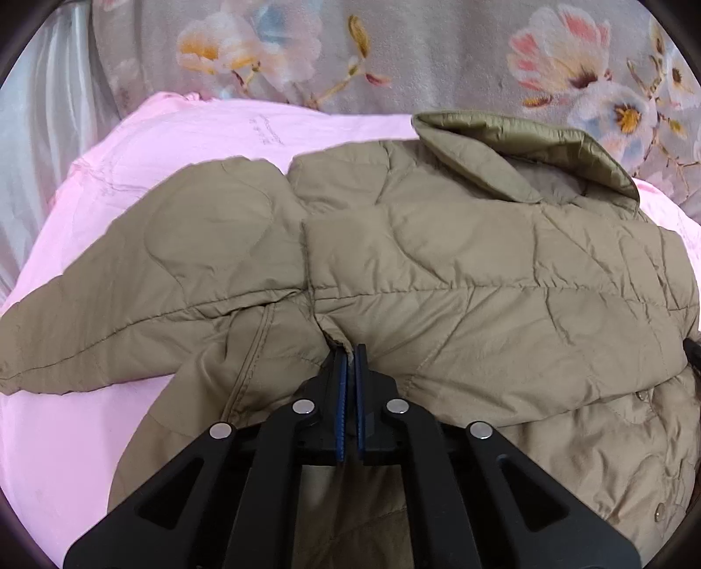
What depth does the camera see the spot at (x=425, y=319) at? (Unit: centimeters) I'd estimate 12.2cm.
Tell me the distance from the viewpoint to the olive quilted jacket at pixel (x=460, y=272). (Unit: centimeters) Its depth is about 13.6cm.
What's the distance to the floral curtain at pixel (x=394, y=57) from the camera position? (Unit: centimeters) Looks like 27.4cm.
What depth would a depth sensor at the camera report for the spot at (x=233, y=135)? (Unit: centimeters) Roughly 26.1cm from the viewpoint.
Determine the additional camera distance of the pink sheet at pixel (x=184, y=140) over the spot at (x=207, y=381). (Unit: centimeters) Around 14.3cm, I think.
